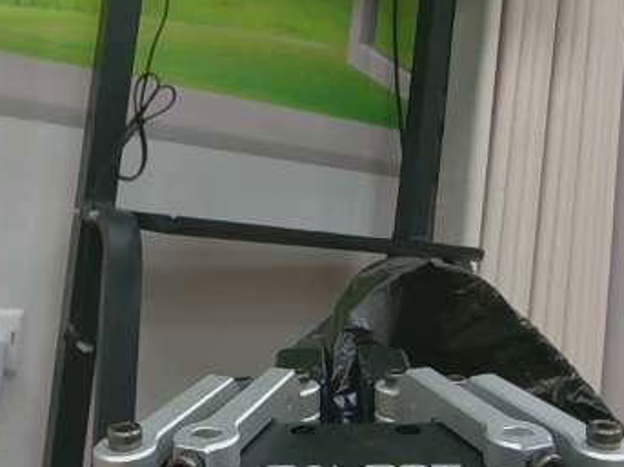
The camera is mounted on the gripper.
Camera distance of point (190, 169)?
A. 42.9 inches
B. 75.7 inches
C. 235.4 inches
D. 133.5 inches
A. 42.9 inches

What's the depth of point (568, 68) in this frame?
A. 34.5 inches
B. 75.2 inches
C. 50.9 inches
C. 50.9 inches

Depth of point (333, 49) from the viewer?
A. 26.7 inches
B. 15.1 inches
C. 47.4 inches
C. 47.4 inches

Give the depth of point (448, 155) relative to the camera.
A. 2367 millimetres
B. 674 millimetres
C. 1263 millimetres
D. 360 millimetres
C. 1263 millimetres

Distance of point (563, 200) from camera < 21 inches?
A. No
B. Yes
A. No

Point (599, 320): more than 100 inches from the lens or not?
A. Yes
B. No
B. No

